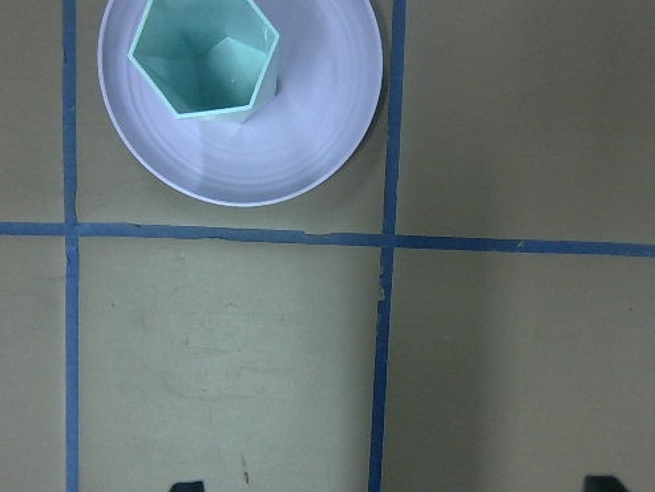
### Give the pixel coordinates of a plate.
[311, 109]

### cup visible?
Yes

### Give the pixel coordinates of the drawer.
No drawer in view, so I can't say.

